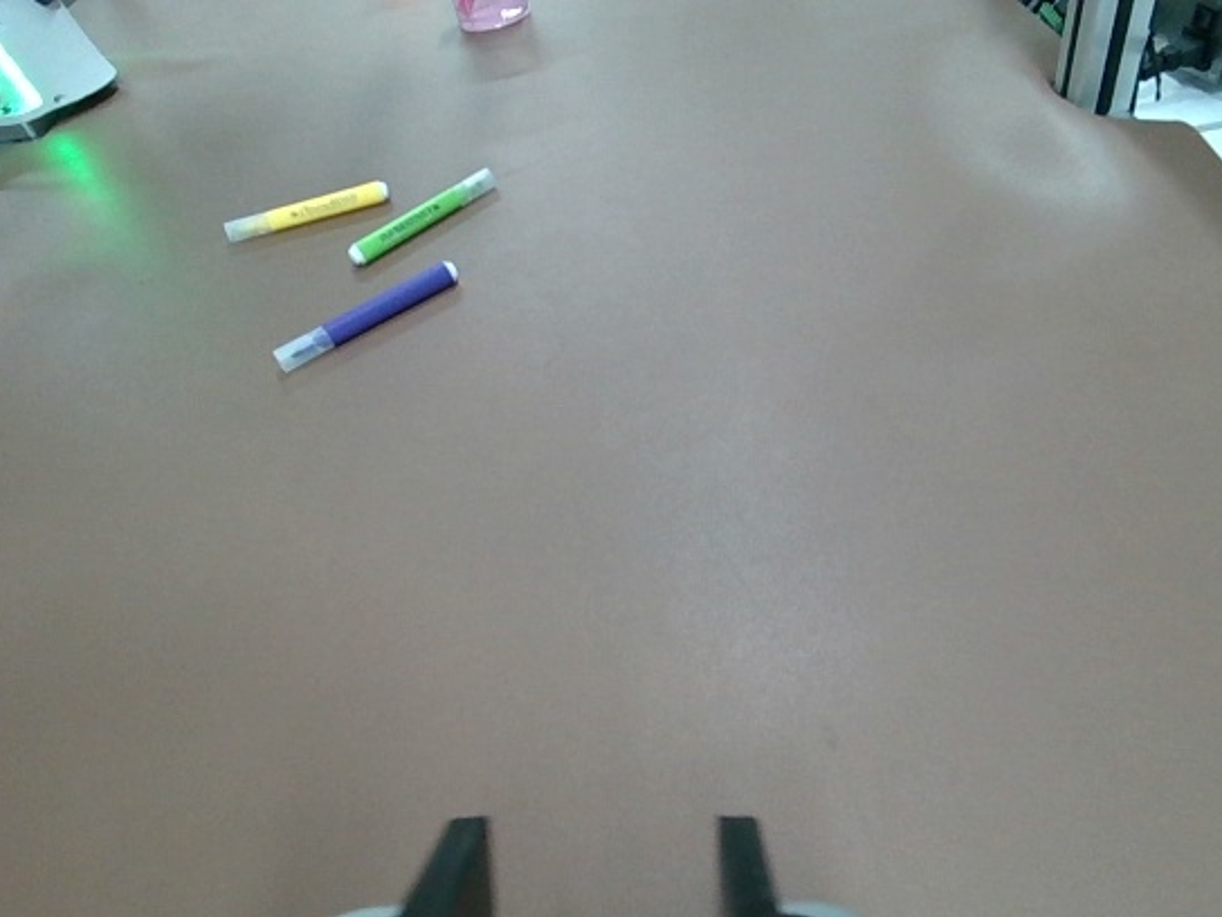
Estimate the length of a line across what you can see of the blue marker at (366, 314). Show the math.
Real size ≈ 12.8 cm
Opposite edges: (279, 361), (454, 269)
Apparent size = √((454 − 279)² + (361 − 269)²) = 198 px
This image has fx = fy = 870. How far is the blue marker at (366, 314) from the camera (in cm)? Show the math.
Distance = focal length × real size / apparent size = 870 × 12.8 / 198 = 56.2 cm
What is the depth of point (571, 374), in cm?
50.1
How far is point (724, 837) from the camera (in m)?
0.17
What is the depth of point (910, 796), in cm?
30.6
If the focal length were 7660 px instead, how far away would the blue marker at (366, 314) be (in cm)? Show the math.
Distance = focal length × real size / apparent size = 7660 × 12.8 / 198 = 495.2 cm
